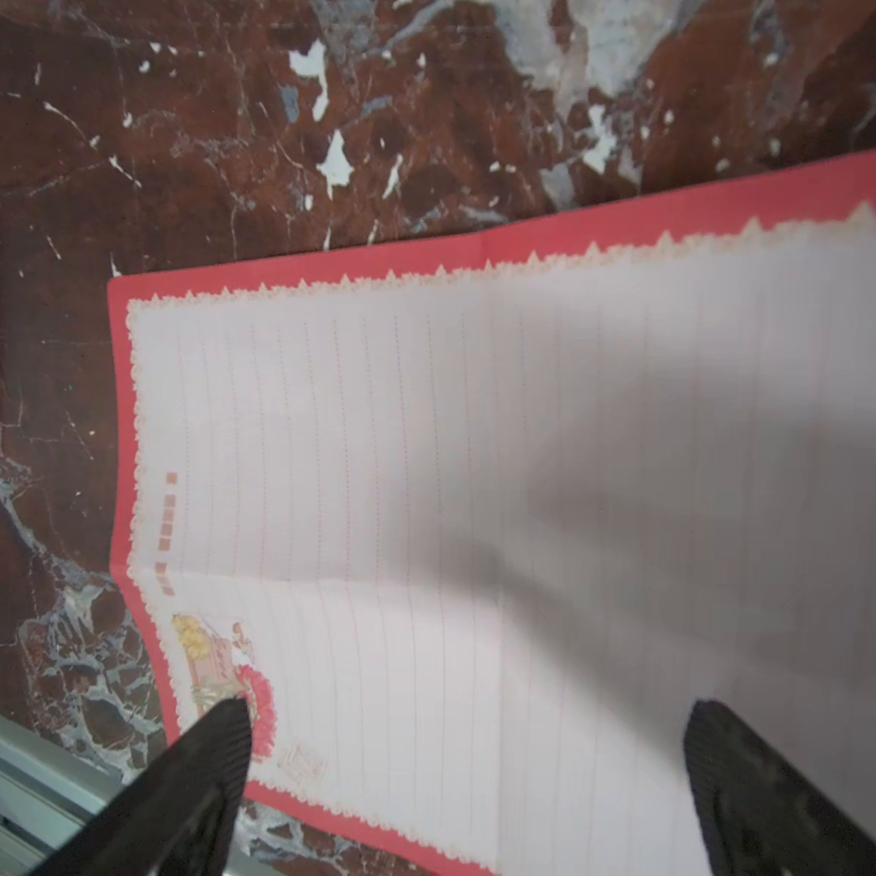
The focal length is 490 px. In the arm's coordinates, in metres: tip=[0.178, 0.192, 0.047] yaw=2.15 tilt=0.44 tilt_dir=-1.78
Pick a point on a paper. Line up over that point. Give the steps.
Paper: at (536, 482)
Spot straight below the gripper: (513, 624)
Offset right in the picture ≈ 0.005 m
Offset up in the picture ≈ 0.037 m
Picture right, in the arm's axes = (cos(yaw), sin(yaw)) = (cos(2.15), sin(2.15)) = (-0.547, 0.837)
Picture up, in the arm's axes = (-sin(yaw), cos(yaw)) = (-0.837, -0.547)
Move = offset right · picture right + offset up · picture up = 0.005 · (-0.547, 0.837) + 0.037 · (-0.837, -0.547) = (-0.034, -0.016) m
New position = tip + move = (0.178, 0.192) + (-0.034, -0.016) = (0.144, 0.176) m
Distance to move = √((-0.034)² + (-0.016)²) = 0.038 m
Lined up before moving (within 0.02 m)? 0.038 ≥ 0.02, so no
